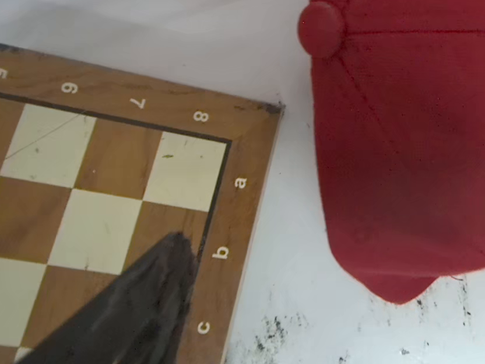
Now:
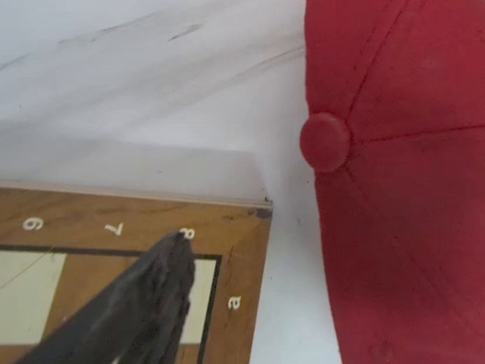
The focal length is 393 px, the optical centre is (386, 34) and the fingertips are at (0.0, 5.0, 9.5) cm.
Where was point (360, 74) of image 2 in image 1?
out of view
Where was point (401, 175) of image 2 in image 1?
[393, 70]
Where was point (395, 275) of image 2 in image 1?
[380, 165]
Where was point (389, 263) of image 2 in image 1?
[375, 152]
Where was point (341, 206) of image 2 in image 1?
[333, 93]
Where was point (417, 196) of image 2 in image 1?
[407, 92]
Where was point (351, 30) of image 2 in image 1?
out of view
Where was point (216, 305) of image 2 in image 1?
[224, 183]
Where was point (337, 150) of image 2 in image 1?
[331, 37]
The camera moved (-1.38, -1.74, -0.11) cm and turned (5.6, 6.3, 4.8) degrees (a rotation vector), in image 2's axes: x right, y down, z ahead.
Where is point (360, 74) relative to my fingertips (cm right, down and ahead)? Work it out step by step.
In image 1: out of view, so can't triangulate
Estimated depth: about 11.9 cm
Right of the camera = (x - centre x) * depth / focal length = (360 - 386) * 11.9 / 393 = -0.8 cm
Down from the camera = (y - centre y) * depth / focal length = (74 - 34) * 11.9 / 393 = 1.2 cm
Offset = (right, down, depth) - fingertips = (-0.8, 1.2, 11.9) - (0.0, 5.0, 9.5) = (-0.8, -3.8, 2.4) cm
Between the fingers? no
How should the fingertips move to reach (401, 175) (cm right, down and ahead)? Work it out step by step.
In image 1: (393, 70)
Lens distortion: small
Without the rotation = (393, 70) rotated by (-5.6, -6.3, -4.8) degrees = (354, 111)
Shift in y = 111 - 175 = -64 px
Pixels from centre = 111 - 34 = 77 px
Depth = (focal length * move down - pixels from centre * move ahead) / shift = (393 * (-1.74) - 77 * (-0.11)) / (-64) = (-683.82 - (-8.47)) / (-64) = -675.35 / (-64) = 10.6 cm
Right of the camera: about 0.4 cm
Down from the camera: about 3.6 cm
Offset = (right, down, depth) - fingertips = (0.4, 3.6, 10.6) - (0.0, 5.0, 9.5) = (0.4, -1.4, 1.1) cm
Between the fingers? no
